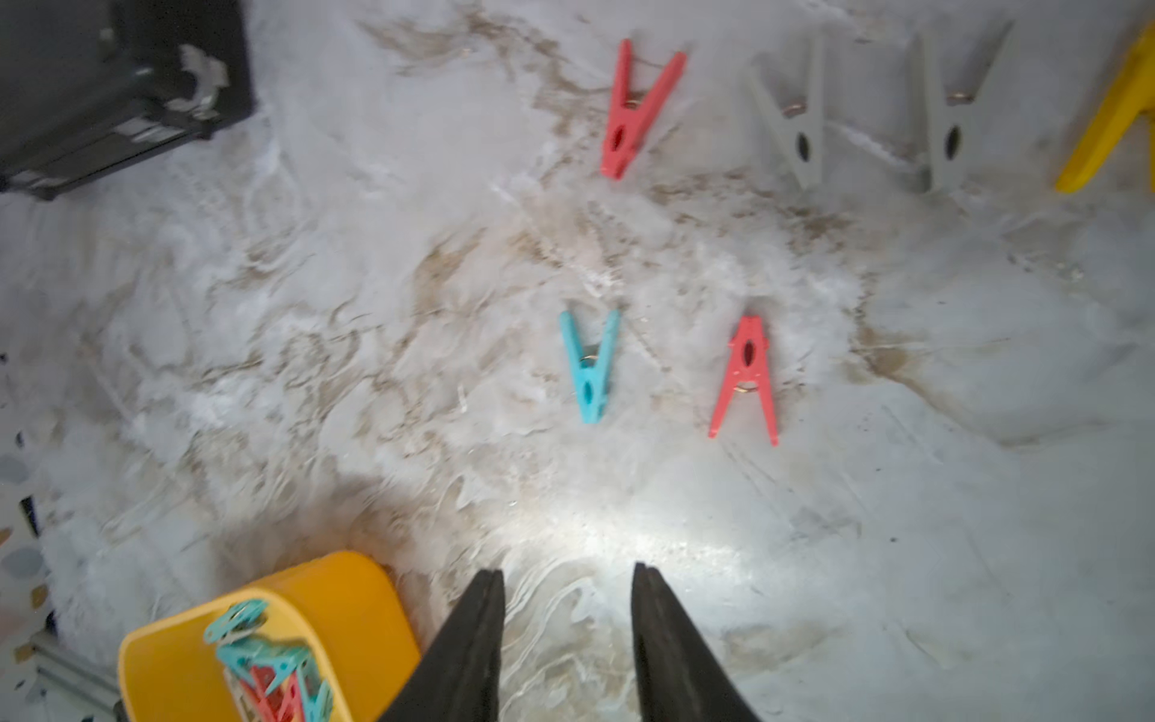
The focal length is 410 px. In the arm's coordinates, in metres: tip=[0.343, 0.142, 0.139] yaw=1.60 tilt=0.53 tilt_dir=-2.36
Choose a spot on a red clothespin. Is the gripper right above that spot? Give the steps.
Red clothespin: at (747, 380)
Going straight down, the gripper lands at: (661, 445)
Gap right in the image ≈ 0.038 m
Gap up in the image ≈ 0.035 m
Image right, in the arm's axes = (cos(yaw), sin(yaw)) = (cos(1.60), sin(1.60)) = (-0.029, 1.000)
Image up, in the arm's axes = (-sin(yaw), cos(yaw)) = (-1.000, -0.029)
Move = gap right · image right + gap up · image up = 0.038 · (-0.029, 1.000) + 0.035 · (-1.000, -0.029) = (-0.036, 0.037) m
Goal = tip + move = (0.343, 0.142) + (-0.036, 0.037) = (0.307, 0.179) m
Length of the move = √((-0.036)² + 0.037²) = 0.052 m
Lined up (within 0.02 m)? 0.052 ≥ 0.02, so no
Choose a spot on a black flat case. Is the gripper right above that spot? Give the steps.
Black flat case: at (106, 82)
Going straight down, the gripper lands at: (661, 445)
Gap right in the image ≈ -0.317 m
Gap up in the image ≈ 0.186 m
Image right, in the arm's axes = (cos(yaw), sin(yaw)) = (cos(1.60), sin(1.60)) = (-0.029, 1.000)
Image up, in the arm's axes = (-sin(yaw), cos(yaw)) = (-1.000, -0.029)
Move = gap right · image right + gap up · image up = -0.317 · (-0.029, 1.000) + 0.186 · (-1.000, -0.029) = (-0.177, -0.322) m
Goal = tip + move = (0.343, 0.142) + (-0.177, -0.322) = (0.166, -0.180) m
Length of the move = √((-0.177)² + (-0.322)²) = 0.367 m
Lined up (within 0.02 m)? 0.367 ≥ 0.02, so no
